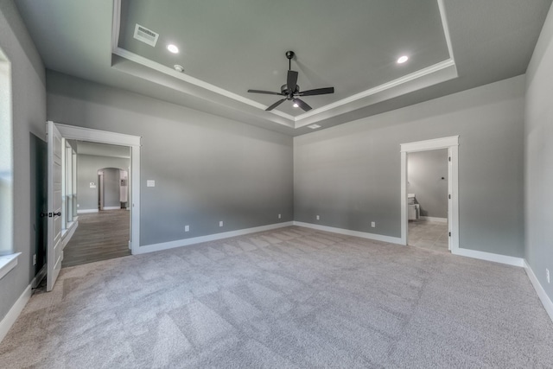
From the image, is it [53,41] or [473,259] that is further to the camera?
[473,259]

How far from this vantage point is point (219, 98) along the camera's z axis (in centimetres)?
411

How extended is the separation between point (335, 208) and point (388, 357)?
4.19 meters

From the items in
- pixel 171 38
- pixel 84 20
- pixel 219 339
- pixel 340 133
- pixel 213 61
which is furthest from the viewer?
pixel 340 133

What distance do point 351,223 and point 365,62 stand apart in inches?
138

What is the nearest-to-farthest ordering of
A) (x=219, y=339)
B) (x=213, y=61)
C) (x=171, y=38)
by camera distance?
1. (x=219, y=339)
2. (x=171, y=38)
3. (x=213, y=61)

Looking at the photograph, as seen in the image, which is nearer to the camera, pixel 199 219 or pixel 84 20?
pixel 84 20

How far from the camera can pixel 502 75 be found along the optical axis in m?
3.14

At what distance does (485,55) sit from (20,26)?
523 centimetres

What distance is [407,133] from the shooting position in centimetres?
431

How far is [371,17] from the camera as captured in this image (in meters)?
2.33

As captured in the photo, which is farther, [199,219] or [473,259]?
[199,219]

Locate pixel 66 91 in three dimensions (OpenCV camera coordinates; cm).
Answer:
(-315, -140, 317)

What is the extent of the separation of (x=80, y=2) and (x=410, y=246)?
5798 millimetres

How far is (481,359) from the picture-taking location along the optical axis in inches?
57.1

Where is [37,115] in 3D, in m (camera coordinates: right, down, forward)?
(-2.95, -0.85, 2.60)

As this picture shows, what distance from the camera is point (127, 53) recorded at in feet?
9.71

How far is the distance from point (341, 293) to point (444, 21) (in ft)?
10.2

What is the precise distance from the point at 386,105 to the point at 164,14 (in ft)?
13.0

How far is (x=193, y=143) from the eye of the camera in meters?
4.46

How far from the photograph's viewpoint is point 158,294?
7.73 ft

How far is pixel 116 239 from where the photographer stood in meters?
4.71

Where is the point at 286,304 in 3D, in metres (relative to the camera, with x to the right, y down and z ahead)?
(0.10, 1.22, 2.15)
